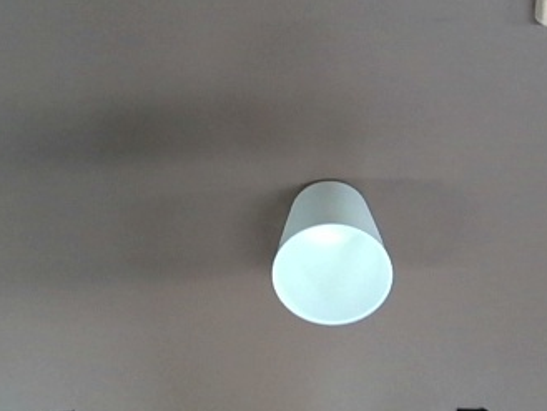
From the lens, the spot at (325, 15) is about 40.8 cm away.
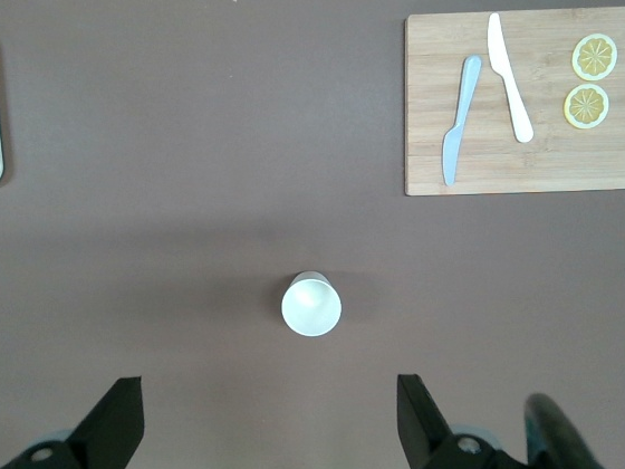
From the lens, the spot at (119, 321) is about 64.0 cm away.
